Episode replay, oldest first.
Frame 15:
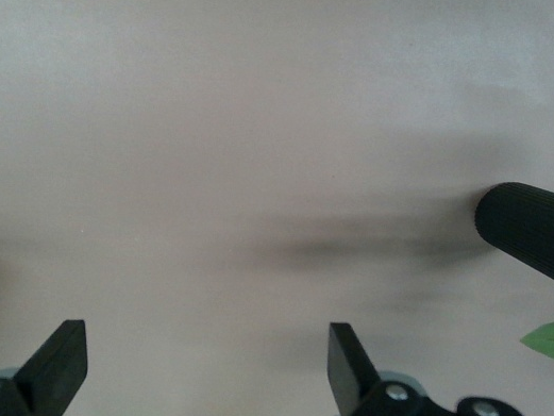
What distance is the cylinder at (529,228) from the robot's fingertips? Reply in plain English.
My estimate: 44.8 centimeters.
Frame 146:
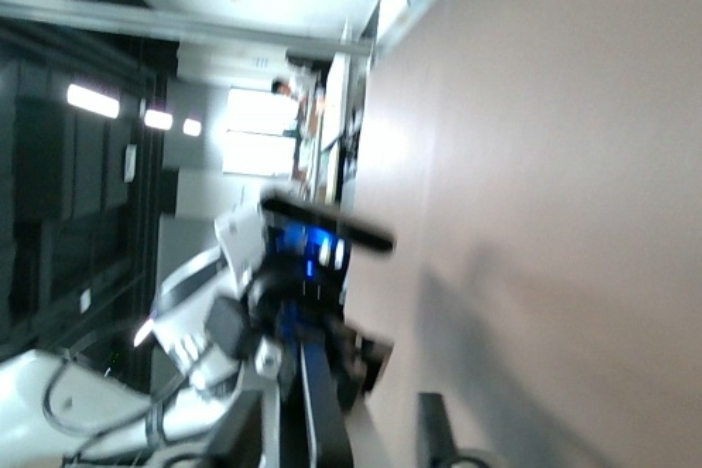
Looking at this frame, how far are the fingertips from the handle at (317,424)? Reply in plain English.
Estimated at 1.5 centimeters.
